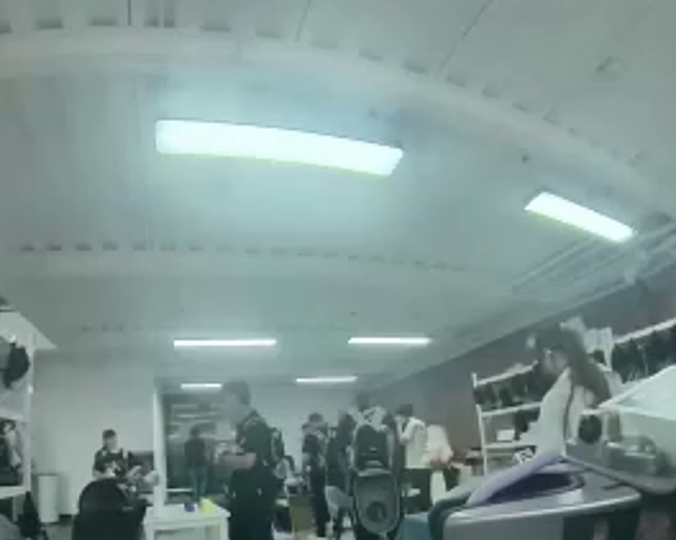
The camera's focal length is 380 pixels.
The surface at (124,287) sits 3.5 meters from the camera.
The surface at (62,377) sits 4.3 meters from the camera.
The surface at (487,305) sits 4.9 meters from the camera.
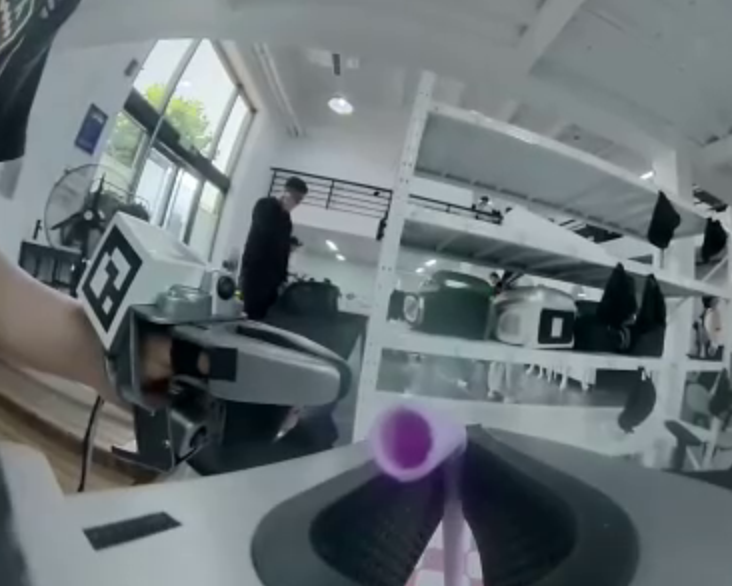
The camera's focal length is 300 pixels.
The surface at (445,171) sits 1.5 meters from the camera.
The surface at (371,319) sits 1.0 meters from the camera.
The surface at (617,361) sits 0.9 meters from the camera.
